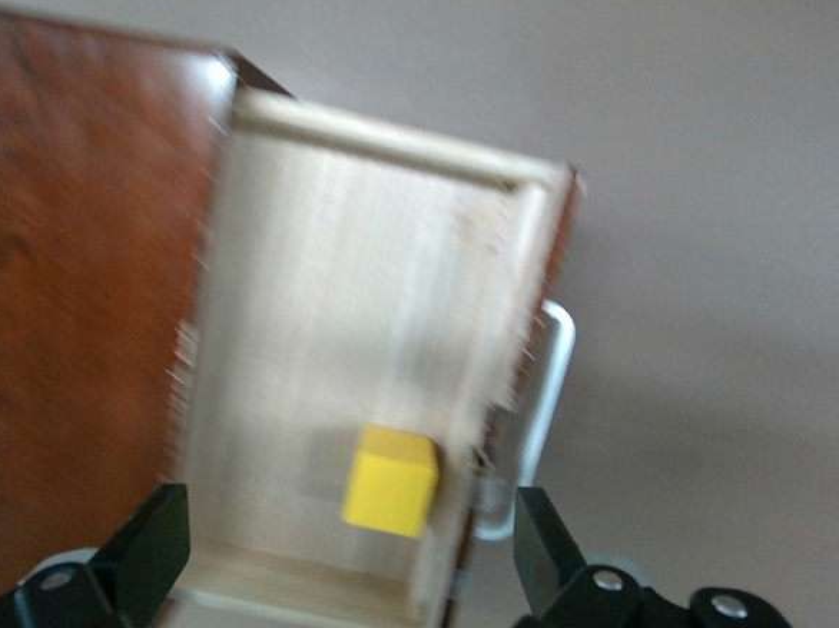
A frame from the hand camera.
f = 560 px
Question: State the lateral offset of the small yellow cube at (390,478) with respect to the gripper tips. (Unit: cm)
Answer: Around 1.3 cm right.

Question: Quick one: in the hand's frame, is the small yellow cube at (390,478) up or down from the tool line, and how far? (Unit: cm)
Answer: Move 7.2 cm down.

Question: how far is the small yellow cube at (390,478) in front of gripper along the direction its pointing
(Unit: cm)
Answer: 18.0 cm more.

